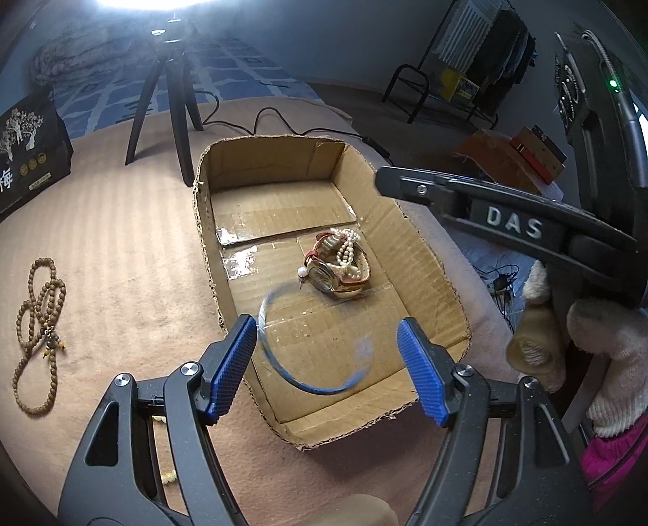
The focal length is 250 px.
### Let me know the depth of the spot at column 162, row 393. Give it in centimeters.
Approx. 6.2 cm

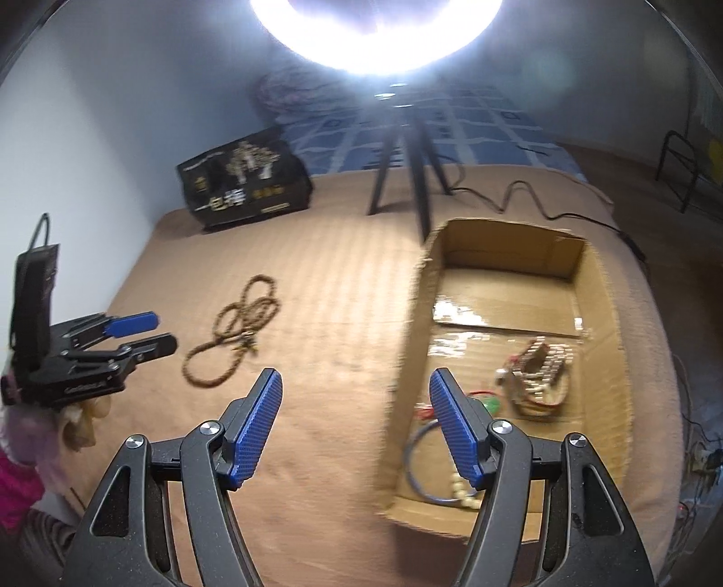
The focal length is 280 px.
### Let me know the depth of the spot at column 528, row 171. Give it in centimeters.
Approx. 39.3 cm

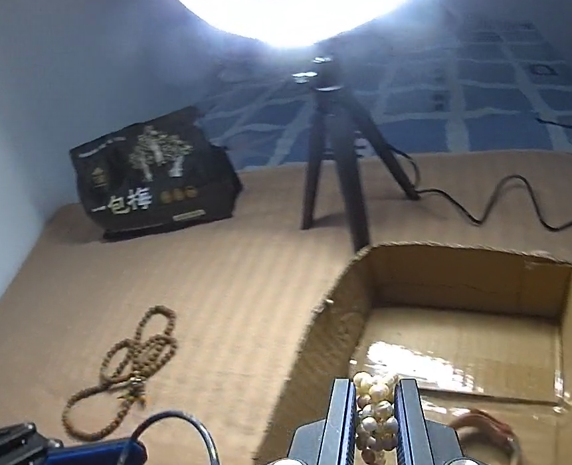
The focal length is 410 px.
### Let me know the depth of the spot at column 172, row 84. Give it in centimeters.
Approx. 108.3 cm

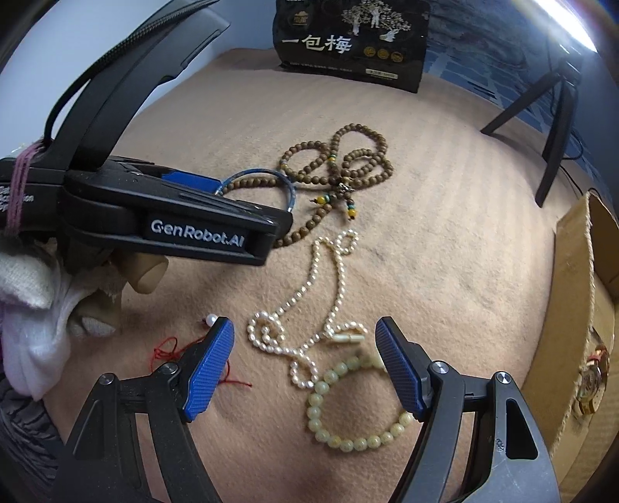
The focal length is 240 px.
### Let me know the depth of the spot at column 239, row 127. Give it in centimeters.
Approx. 23.6 cm

